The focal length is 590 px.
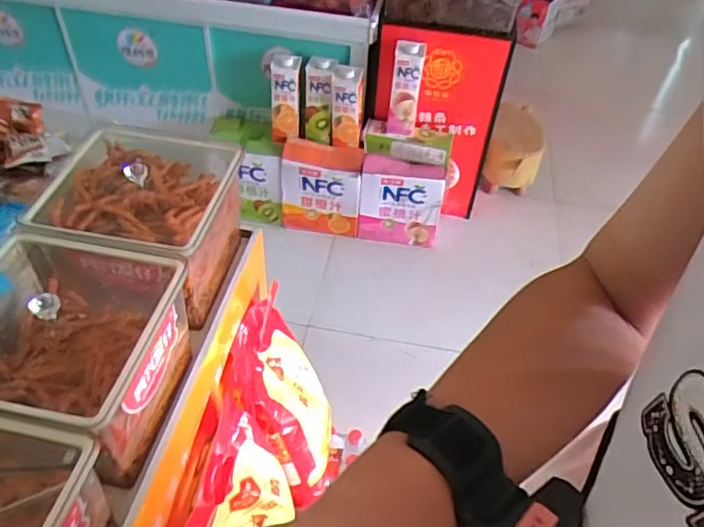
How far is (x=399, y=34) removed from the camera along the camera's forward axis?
1.591m

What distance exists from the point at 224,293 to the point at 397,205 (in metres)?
1.031

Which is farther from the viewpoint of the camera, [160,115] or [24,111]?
[160,115]

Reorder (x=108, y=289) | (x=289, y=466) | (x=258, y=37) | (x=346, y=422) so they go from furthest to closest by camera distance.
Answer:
(x=346, y=422) → (x=258, y=37) → (x=289, y=466) → (x=108, y=289)

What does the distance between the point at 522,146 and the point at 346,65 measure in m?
0.759

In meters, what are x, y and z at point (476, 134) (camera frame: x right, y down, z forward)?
(0.397, -0.411, 1.878)

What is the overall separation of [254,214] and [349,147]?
0.454 m

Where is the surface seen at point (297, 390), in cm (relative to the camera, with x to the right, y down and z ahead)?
(-10.4, 24.1, 112.3)

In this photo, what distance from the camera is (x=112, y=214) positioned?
2.795 feet

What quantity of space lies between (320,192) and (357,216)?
156 mm

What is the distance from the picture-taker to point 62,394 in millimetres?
704

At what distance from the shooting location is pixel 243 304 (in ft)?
3.469

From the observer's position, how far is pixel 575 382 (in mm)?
337

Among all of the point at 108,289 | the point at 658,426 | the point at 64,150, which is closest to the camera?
the point at 658,426

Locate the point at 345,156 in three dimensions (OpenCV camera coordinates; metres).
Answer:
(-0.021, -0.334, 1.838)

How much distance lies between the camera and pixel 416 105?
173.5 cm

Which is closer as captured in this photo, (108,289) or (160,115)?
(108,289)

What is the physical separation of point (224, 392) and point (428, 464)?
73.3 centimetres

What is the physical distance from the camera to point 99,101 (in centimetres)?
197.8

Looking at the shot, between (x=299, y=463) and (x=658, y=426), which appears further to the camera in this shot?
(x=299, y=463)

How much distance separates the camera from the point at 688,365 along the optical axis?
225 millimetres

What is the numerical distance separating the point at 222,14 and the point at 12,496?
135.8 centimetres

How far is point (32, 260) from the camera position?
0.796 meters
